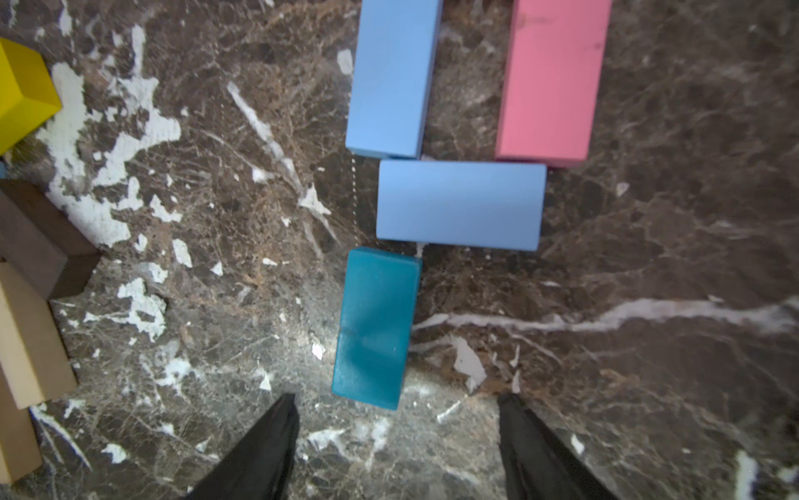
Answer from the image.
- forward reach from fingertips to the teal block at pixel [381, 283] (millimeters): 32
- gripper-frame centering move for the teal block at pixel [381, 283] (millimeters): 7 to the left, 27 up
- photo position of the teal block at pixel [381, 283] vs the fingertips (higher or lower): higher
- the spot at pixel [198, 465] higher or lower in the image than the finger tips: lower
